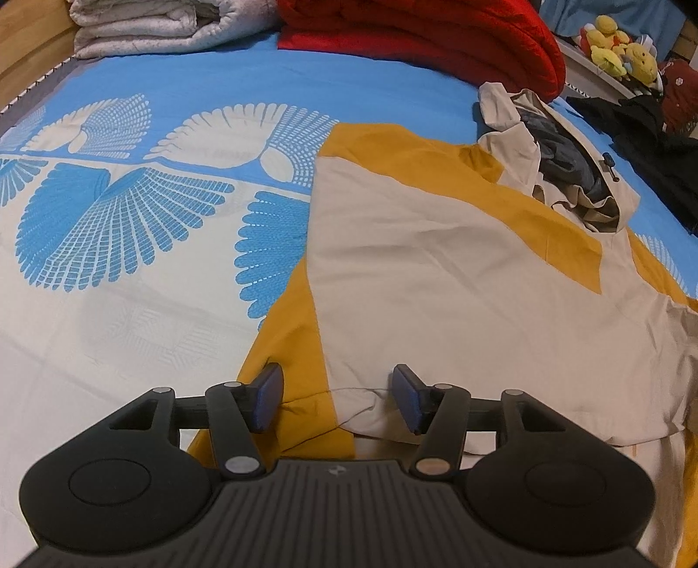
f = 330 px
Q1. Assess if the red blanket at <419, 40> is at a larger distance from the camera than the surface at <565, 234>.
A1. yes

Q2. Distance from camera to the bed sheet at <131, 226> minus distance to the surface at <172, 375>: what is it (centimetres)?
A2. Depth difference is 5.4 cm.

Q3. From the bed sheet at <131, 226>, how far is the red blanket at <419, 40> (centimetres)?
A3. 56.0 cm

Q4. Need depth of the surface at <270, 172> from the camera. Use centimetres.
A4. Around 29.6 cm.

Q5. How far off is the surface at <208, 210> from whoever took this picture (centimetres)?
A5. I'd say 26.2 cm.

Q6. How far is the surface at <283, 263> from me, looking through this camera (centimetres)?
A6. The surface at <283, 263> sits about 24.5 cm away.

